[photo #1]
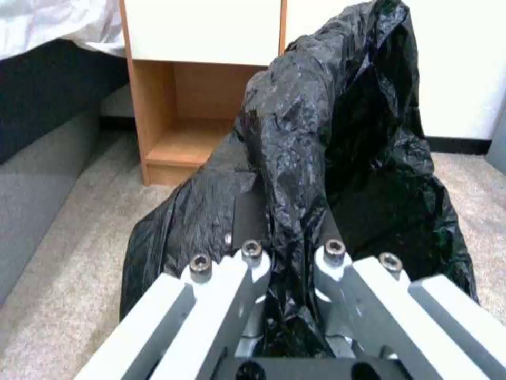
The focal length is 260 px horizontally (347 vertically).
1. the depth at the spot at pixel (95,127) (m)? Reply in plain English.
Close to 0.921 m.
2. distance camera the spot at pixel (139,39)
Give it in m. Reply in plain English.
Depth: 0.605 m.
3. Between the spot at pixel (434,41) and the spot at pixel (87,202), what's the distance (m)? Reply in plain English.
I'd say 1.143 m.
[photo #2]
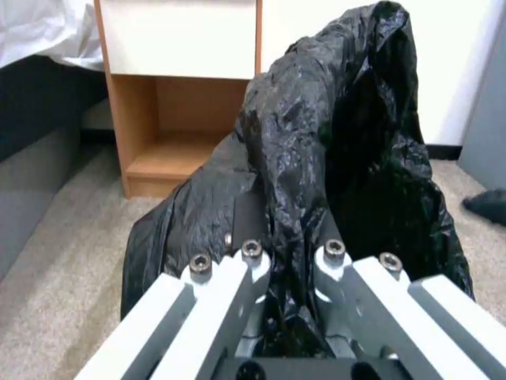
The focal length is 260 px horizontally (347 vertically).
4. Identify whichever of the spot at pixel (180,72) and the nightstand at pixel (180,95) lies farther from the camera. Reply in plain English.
The nightstand at pixel (180,95) is further away.
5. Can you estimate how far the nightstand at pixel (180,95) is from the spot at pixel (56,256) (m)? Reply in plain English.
Just about 0.561 m.
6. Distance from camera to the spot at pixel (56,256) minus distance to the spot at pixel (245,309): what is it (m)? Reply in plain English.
0.484 m behind.
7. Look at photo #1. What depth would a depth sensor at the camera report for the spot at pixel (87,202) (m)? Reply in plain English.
Estimated at 0.683 m.
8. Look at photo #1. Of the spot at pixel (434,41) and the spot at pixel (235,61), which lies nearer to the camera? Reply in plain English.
The spot at pixel (235,61) is nearer.
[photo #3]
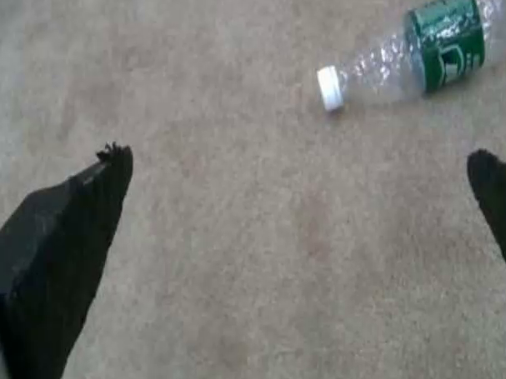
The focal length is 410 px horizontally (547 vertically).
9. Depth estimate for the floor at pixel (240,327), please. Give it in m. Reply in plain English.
Estimated at 0.325 m.
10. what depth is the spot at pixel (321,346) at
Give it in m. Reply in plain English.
The depth is 0.300 m.
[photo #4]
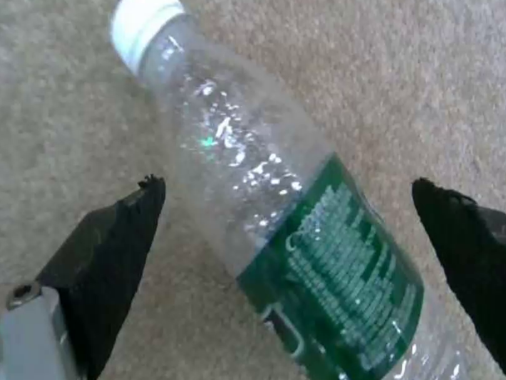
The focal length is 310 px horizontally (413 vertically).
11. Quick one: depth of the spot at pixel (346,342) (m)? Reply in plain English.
I'd estimate 0.100 m.
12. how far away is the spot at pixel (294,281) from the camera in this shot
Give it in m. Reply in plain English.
0.102 m.
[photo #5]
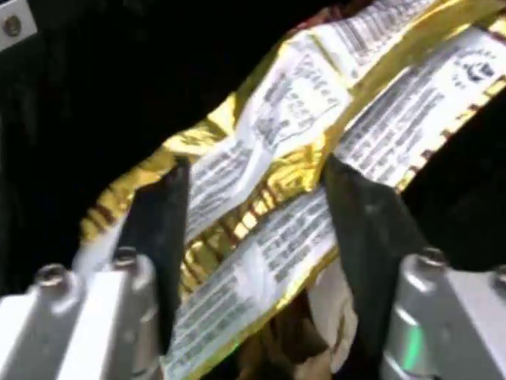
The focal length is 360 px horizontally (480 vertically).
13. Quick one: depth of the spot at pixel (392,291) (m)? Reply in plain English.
Somewhere near 0.090 m.
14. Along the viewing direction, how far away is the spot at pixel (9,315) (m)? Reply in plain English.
About 0.067 m from the camera.
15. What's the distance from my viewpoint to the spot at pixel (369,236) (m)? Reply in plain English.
The camera is 0.101 m from the spot at pixel (369,236).
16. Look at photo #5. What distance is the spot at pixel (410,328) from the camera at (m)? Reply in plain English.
I'd say 0.085 m.
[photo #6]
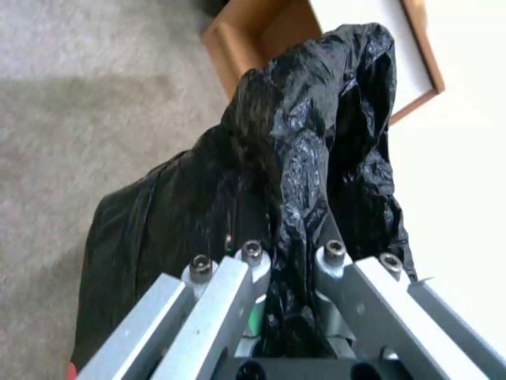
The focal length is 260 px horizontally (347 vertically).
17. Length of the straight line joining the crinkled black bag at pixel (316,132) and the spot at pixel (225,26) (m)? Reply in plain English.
About 0.636 m, straight-line.
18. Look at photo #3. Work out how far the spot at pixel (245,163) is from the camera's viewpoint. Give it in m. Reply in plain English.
0.399 m.
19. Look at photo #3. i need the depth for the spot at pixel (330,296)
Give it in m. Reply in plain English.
I'd estimate 0.315 m.
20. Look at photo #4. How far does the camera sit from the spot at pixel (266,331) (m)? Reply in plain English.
Estimated at 0.148 m.
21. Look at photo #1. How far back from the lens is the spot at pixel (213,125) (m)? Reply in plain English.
0.941 m or so.
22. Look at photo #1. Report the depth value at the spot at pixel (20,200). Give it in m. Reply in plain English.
That's 0.495 m.
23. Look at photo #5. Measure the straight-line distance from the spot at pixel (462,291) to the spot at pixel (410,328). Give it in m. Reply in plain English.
Around 0.015 m.
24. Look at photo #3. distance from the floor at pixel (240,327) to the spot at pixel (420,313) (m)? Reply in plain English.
It comes to 0.136 m.
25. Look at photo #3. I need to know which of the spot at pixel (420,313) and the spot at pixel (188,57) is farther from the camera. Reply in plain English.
The spot at pixel (188,57), it's more distant.
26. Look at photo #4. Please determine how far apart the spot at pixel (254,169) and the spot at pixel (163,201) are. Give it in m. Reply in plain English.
I'd say 0.040 m.
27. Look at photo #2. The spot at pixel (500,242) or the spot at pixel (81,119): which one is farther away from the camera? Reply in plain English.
The spot at pixel (81,119) lies farther out.
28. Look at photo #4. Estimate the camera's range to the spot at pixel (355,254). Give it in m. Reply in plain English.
Depth: 0.100 m.
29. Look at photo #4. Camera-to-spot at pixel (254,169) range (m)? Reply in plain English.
Close to 0.112 m.
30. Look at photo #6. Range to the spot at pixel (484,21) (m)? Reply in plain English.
About 0.682 m from the camera.
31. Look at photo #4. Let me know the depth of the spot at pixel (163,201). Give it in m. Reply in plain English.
Maybe 0.124 m.
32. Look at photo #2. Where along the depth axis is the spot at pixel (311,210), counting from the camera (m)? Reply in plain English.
That's 0.107 m.
